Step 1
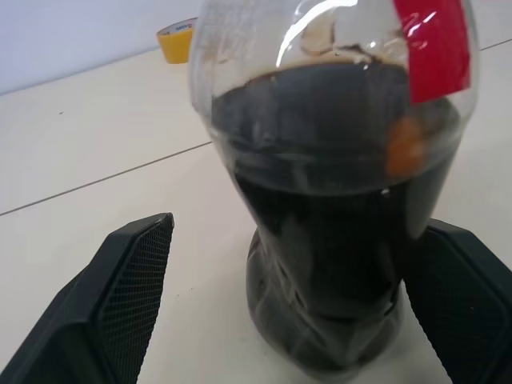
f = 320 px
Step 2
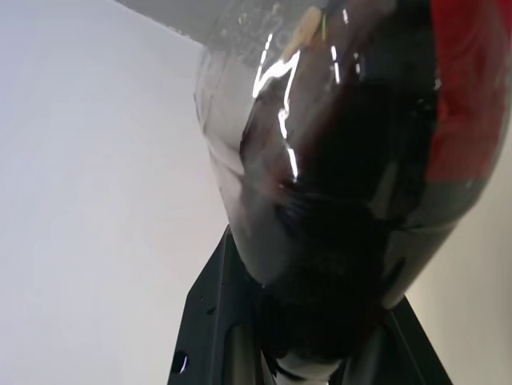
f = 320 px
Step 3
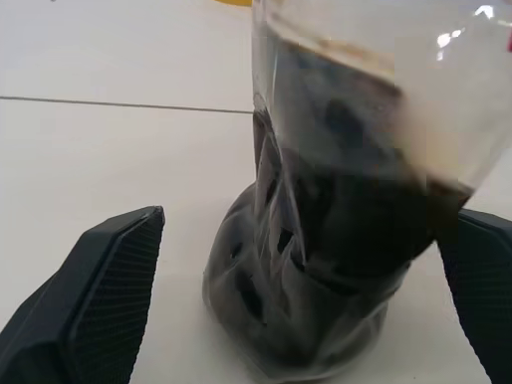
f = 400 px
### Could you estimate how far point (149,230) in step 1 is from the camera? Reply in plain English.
By my estimate, point (149,230) in step 1 is 8.3 cm from the camera.

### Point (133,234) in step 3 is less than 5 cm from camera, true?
Nope.

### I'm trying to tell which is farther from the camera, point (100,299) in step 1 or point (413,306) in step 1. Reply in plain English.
Of the two, point (100,299) in step 1 and point (413,306) in step 1, the farther is point (413,306) in step 1.

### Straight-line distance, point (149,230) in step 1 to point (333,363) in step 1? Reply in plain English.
The distance separating point (149,230) in step 1 and point (333,363) in step 1 is roughly 6.2 cm.

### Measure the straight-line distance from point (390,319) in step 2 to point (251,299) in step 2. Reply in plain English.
distance from point (390,319) in step 2 to point (251,299) in step 2 is roughly 3.0 cm

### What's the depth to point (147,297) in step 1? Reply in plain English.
Point (147,297) in step 1 lies at roughly 7.8 cm from the camera.

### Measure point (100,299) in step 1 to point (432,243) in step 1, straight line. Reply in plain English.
Taking depth into account, point (100,299) in step 1 and point (432,243) in step 1 are 7.6 cm apart.

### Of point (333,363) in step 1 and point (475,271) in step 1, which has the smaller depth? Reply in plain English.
In the comparison between point (333,363) in step 1 and point (475,271) in step 1, the closer to the camera is point (475,271) in step 1.

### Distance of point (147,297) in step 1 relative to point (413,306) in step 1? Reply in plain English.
Straight-line distance, point (413,306) in step 1 to point (147,297) in step 1: 6.9 cm.

